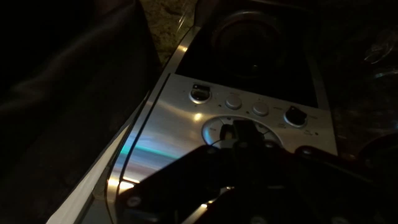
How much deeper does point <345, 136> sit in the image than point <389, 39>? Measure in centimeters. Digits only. 14.5
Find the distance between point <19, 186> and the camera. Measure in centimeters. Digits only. 31.8
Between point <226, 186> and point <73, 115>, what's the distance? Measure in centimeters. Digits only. 33.1
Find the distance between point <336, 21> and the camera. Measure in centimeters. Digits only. 37.4
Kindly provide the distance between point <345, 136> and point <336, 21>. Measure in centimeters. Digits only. 26.9
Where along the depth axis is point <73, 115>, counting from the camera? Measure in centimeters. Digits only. 37.1
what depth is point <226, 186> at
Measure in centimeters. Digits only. 12.7
